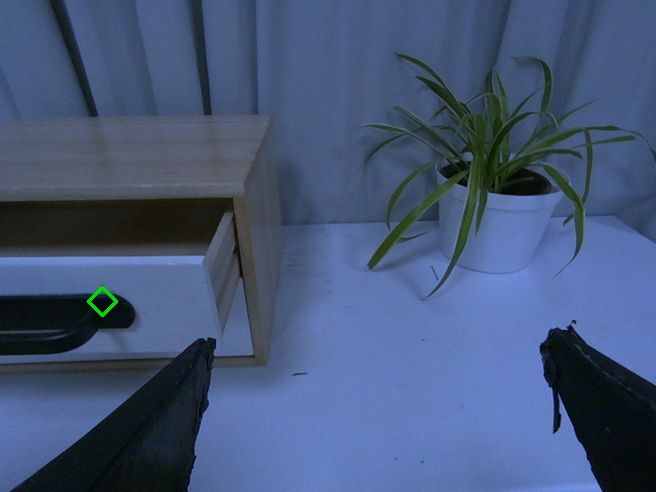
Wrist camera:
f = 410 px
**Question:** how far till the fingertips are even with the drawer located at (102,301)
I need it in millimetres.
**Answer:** 135 millimeters

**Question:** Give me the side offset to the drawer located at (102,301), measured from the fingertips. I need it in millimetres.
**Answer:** left 154 millimeters

